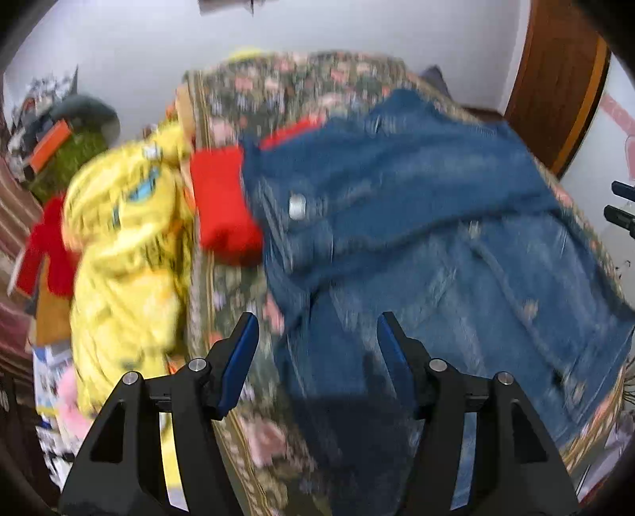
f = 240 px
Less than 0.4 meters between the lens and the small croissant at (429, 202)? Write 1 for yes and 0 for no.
Small croissant not visible.
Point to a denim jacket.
(417, 206)
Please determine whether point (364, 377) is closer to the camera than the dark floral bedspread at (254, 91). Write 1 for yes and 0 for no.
1
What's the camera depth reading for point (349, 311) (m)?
0.199 meters.
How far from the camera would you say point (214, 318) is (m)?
0.262 meters.
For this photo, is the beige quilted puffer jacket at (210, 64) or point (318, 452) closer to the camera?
No beige quilted puffer jacket in this image.
